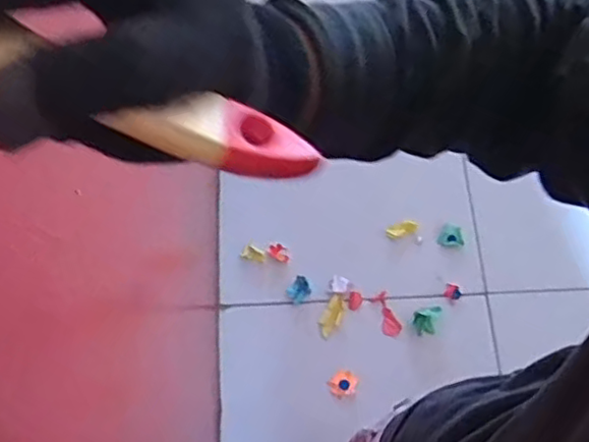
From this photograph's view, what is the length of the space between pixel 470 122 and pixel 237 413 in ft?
3.856

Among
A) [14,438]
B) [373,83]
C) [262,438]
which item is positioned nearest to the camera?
[373,83]

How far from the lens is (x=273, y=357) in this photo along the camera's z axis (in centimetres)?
139.5

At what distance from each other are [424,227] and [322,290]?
277 millimetres

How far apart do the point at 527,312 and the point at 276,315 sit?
1.764 feet

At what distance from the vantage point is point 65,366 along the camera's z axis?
126.6cm

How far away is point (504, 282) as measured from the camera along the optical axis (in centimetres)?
144.6

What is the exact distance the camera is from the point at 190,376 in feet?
4.552

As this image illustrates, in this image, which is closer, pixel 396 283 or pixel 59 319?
pixel 59 319

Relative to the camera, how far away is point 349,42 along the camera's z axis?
0.292 metres

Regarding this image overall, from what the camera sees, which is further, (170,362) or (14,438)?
(170,362)

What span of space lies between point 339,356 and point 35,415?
0.620m

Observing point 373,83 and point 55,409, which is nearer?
point 373,83

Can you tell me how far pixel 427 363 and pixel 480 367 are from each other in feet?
0.353

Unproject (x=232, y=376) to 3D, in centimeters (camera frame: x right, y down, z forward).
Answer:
(-13.4, 33.5, 140.1)

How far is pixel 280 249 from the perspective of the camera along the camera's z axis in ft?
4.887

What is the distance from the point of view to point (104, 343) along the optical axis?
1316mm

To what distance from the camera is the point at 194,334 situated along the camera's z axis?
4.605ft

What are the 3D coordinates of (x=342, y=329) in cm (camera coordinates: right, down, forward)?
(10.3, 23.3, 140.9)

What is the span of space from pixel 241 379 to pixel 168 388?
0.514 feet

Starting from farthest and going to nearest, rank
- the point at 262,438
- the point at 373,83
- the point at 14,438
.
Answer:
the point at 262,438
the point at 14,438
the point at 373,83

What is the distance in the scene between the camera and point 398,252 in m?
1.488

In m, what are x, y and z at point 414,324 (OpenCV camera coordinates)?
(0.256, 0.221, 1.408)
